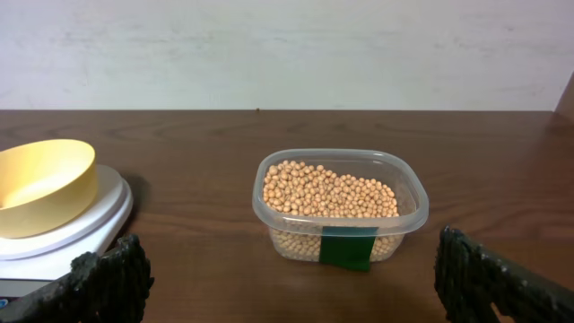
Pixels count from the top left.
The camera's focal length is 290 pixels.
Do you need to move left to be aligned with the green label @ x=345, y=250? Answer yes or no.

No.

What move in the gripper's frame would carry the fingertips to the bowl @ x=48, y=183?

Left by 0.268 metres, down by 0.089 metres and forward by 0.212 metres.

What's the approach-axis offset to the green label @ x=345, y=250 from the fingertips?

0.136 metres.

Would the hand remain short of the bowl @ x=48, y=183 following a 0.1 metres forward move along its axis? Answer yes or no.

Yes.

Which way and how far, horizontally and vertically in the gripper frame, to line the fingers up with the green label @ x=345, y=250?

Right by 0.055 metres and down by 0.115 metres.

